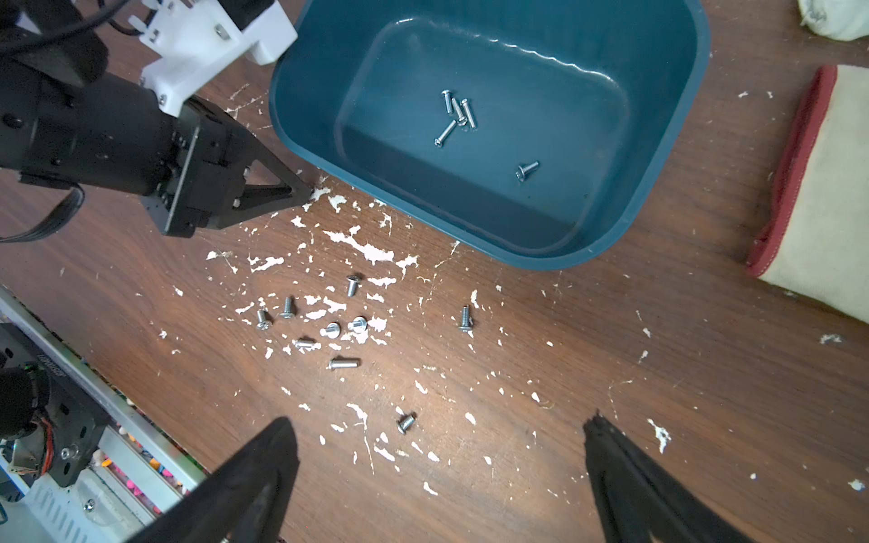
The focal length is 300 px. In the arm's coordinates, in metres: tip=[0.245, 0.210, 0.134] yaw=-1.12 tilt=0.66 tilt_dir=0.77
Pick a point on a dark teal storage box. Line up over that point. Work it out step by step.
Dark teal storage box: at (470, 221)
Where the gripper would land: (480, 369)
Offset right in the picture ~ -0.005 m
Offset up in the picture ~ 0.101 m
Picture right, in the arm's axes = (cos(yaw), sin(yaw)) = (cos(-1.12), sin(-1.12)) = (0.436, -0.900)
Picture up, in the arm's axes = (-sin(yaw), cos(yaw)) = (0.900, 0.436)
Move = offset right * picture right + offset up * picture up = -0.005 * (0.436, -0.900) + 0.101 * (0.900, 0.436) = (0.089, 0.049) m
Target = tip + move = (0.245, 0.210) + (0.089, 0.049) = (0.334, 0.259) m
Distance to move = sqrt(0.089**2 + 0.049**2) = 0.102 m
Lined up before the move (within 0.02 m)? 0.102 >= 0.02, so no
